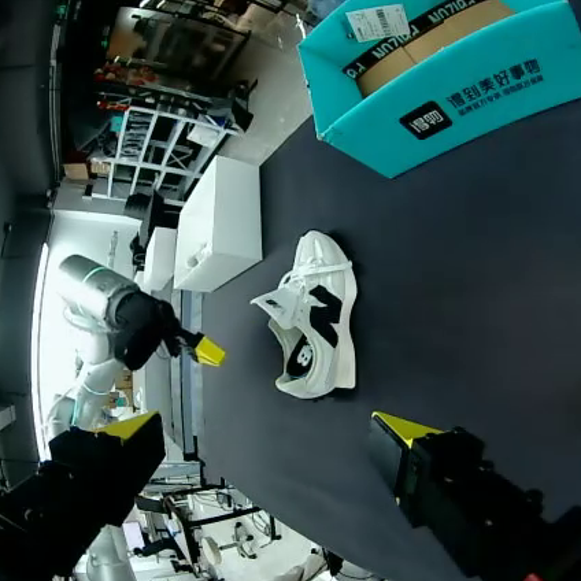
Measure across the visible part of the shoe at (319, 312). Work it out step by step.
Physical span ≈ 14.1 cm
Edges: (269, 326), (352, 304)
Span in pixels = √((352 - 269)² + (326 - 304)²) = 86 px
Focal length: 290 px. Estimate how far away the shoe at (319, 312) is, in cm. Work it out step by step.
Depth = focal length · physical span / span in pixels = 290 · 14.1 / 86 = 47.5 cm
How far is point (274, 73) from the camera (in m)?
2.393
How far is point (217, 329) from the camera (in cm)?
97.3
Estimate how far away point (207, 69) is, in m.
3.376
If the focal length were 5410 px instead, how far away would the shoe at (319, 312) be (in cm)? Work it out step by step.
Depth = focal length · physical span / span in pixels = 5410 · 14.1 / 86 = 887.0 cm
